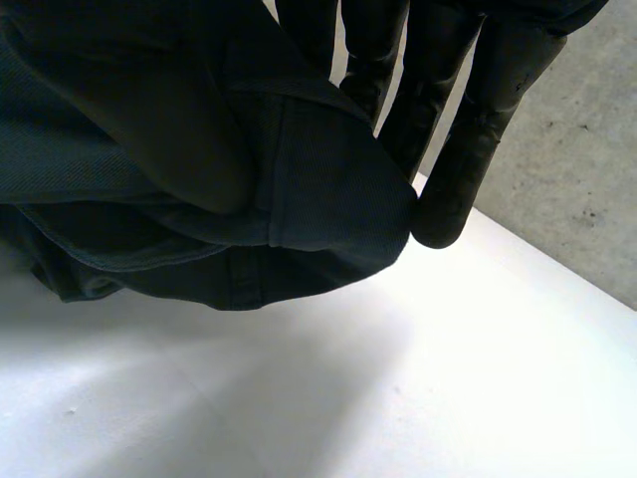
### How far does the spot at pixel <470, 215> lie from the point of view of this shot in centimeters?
around 56.8cm

### Judging by depth only, is the spot at pixel <514, 423> nearer to the viewer than the spot at pixel <558, 76>?
yep

### Estimate the distance from the camera to the spot at pixel <532, 88>. In centimeters, please.
around 53.6cm

### Who's closer to the camera, the spot at pixel <600, 287> or the spot at pixel <568, 316>?
the spot at pixel <568, 316>

### Estimate the camera's range to the spot at pixel <558, 171>. In centimeters, please.
around 53.9cm

### Between the spot at pixel <532, 88> and the spot at pixel <514, 423>, what's the distance in centimeters?
around 47.7cm

